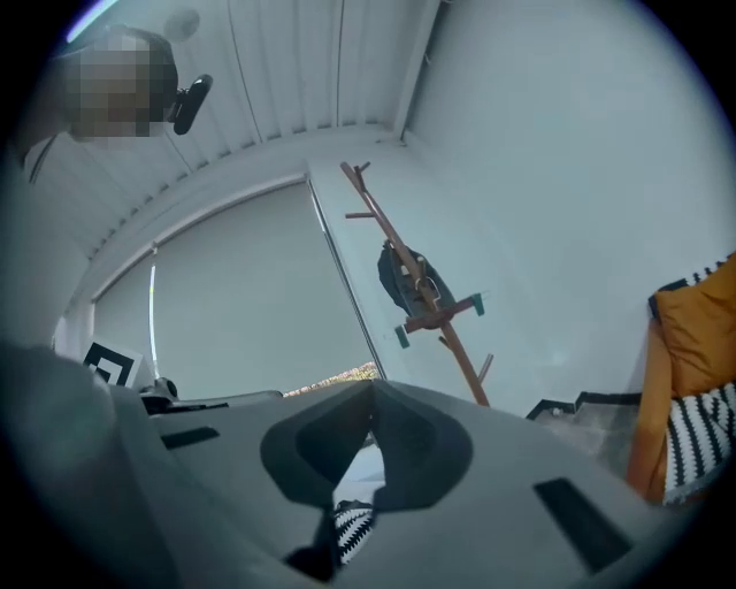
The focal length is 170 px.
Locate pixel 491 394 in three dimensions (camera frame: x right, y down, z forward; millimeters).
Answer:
(686, 582, 804)

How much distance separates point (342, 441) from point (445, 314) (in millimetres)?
422

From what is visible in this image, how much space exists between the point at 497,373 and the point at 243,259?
185.2 centimetres

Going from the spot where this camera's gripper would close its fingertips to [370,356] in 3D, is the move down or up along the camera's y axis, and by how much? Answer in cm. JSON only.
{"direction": "down", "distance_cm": 32.9}

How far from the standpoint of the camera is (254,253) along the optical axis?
1.115 meters

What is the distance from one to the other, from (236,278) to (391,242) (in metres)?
1.147

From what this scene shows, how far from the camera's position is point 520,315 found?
0.955m

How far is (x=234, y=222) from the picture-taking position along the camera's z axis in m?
1.165

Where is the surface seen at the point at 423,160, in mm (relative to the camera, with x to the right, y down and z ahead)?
(469, -1223, 1333)

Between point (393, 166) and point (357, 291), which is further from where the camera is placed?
point (393, 166)

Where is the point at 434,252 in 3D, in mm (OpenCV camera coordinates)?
(391, -261, 1056)

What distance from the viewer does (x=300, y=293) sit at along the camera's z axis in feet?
3.538

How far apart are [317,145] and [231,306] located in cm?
147.9

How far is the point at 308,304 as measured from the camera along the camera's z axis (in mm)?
1066

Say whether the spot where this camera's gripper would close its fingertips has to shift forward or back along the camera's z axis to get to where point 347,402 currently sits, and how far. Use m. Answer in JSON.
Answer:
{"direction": "back", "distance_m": 0.027}

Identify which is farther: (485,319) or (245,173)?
(245,173)

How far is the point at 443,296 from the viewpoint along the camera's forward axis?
0.460m

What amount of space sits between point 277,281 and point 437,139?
1682 mm

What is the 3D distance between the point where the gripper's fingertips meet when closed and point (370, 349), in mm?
969

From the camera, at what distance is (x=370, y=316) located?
2.944 ft

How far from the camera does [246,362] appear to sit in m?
0.897

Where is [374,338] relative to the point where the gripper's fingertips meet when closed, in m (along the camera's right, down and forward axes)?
(0.015, 0.180, 0.763)

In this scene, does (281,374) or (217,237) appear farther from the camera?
(217,237)

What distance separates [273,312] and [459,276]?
1200 mm

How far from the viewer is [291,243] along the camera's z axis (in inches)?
46.39
